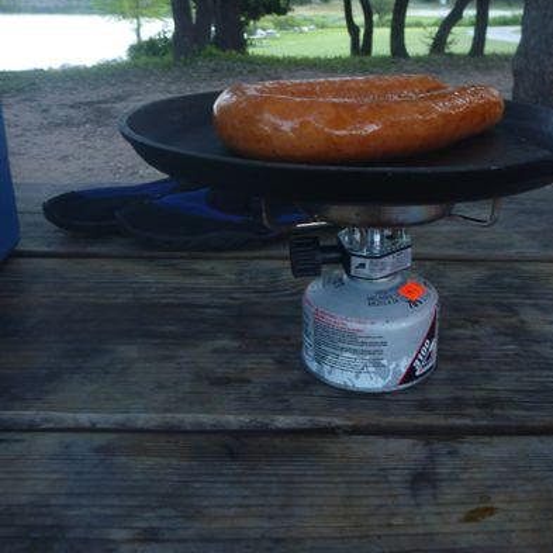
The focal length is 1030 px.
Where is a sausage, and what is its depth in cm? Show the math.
Position in the image: (349, 120)
Edges: (214, 123), (501, 114)
Size in the image = √((501 - 214)² + (123 - 114)²) = 287 px
Actual size ≈ 22.3 cm
Distance from the camera = focal length × actual size / size in the image = 1030 × 22.3 / 287 = 80.0 cm
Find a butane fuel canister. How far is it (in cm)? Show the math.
Position in the image: (367, 313)
Edges: (342, 231), (391, 390)
Size in the image = √((391 - 342)² + (390 - 231)²) = 166 px
Actual size ≈ 13.0 cm
Distance from the camera = focal length × actual size / size in the image = 1030 × 13.0 / 166 = 80.7 cm
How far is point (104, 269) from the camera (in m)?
0.995
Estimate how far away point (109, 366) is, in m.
0.828
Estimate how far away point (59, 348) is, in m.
0.850
